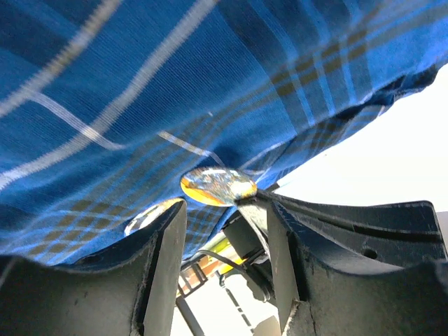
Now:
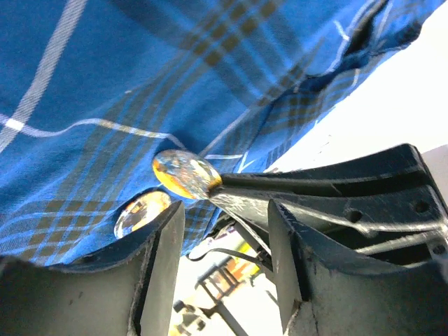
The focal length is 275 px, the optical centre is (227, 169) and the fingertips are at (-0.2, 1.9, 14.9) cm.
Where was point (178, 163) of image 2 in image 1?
[210, 179]
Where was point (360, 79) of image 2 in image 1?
[380, 114]
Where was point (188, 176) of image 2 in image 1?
[221, 188]
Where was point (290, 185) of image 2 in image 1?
[316, 215]
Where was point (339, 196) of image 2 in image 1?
[359, 233]
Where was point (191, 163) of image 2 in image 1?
[226, 177]
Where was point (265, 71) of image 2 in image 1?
[329, 107]
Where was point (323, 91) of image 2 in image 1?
[350, 120]
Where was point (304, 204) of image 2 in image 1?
[326, 232]
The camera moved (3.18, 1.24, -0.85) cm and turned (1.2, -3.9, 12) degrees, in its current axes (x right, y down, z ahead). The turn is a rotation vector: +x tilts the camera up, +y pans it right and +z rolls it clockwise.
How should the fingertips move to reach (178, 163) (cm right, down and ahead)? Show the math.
In image 1: (210, 179)
Lens distortion: small
Without the rotation = (210, 179) rotated by (-1.2, 3.9, -12) degrees = (232, 186)
Parallax in x = 232 − 178 = 54 px
Pixels from centre = 232 − 227 = 5 px
Depth = (focal length × move right − pixels from centre × move ahead) / parallax = (275 × 3.18 − 5 × (-0.85)) / 54 = (874.5 − (-4.25)) / 54 = 878.75 / 54 = 16.3 cm
Right of the camera = (x − centre x) × depth / focal length = (178 − 227) × 16.3 / 275 = -2.9 cm
Down from the camera = (y − centre y) × depth / focal length = (163 − 169) × 16.3 / 275 = -0.4 cm
From the fingertips = (right, down, depth) − fingertips = (-2.9, -0.4, 16.3) − (-0.2, 1.9, 14.9) = (-2.7, -2.3, 1.4) cm
Is that point where the fingertips would close? no
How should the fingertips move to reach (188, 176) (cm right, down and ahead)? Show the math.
In image 1: (221, 188)
Lens distortion: small
Without the rotation = (221, 188) rotated by (-1.2, 3.9, -12) degrees = (244, 193)
Parallax in x = 244 − 188 = 56 px
Pixels from centre = 244 − 227 = 17 px
Depth = (focal length × move right − pixels from centre × move ahead) / parallax = (275 × 3.18 − 17 × (-0.85)) / 56 = (874.5 − (-14.45)) / 56 = 888.95 / 56 = 15.9 cm
Right of the camera = (x − centre x) × depth / focal length = (188 − 227) × 15.9 / 275 = -2.3 cm
Down from the camera = (y − centre y) × depth / focal length = (176 − 169) × 15.9 / 275 = 0.4 cm
From the fingertips = (right, down, depth) − fingertips = (-2.3, 0.4, 15.9) − (-0.2, 1.9, 14.9) = (-2.1, -1.5, 1.0) cm
Is that point where the fingertips would close? no
